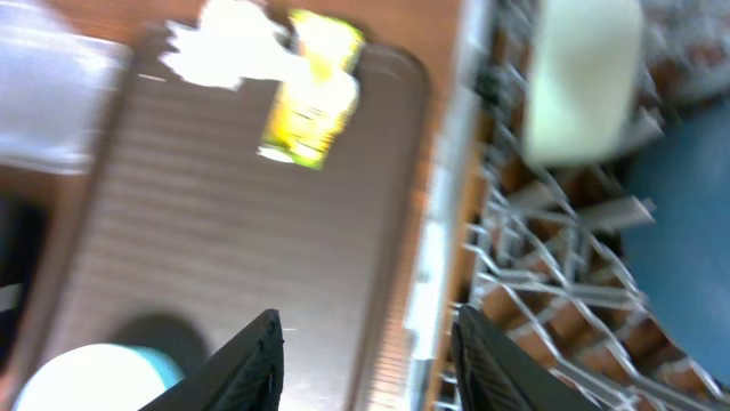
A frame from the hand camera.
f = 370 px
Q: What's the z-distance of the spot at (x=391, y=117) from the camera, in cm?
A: The spot at (x=391, y=117) is at a depth of 32.6 cm.
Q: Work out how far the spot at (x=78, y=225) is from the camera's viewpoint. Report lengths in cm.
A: The depth of the spot at (x=78, y=225) is 34.3 cm.
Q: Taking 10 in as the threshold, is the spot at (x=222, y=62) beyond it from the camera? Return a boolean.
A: True
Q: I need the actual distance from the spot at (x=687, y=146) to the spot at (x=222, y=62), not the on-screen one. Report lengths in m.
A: The spot at (x=222, y=62) lies at a distance from the spot at (x=687, y=146) of about 0.353 m.
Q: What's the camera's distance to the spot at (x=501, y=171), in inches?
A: Relative to the camera, the spot at (x=501, y=171) sits at a depth of 11.8 in.
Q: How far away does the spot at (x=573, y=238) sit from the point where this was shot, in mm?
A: The range from the camera to the spot at (x=573, y=238) is 280 mm.
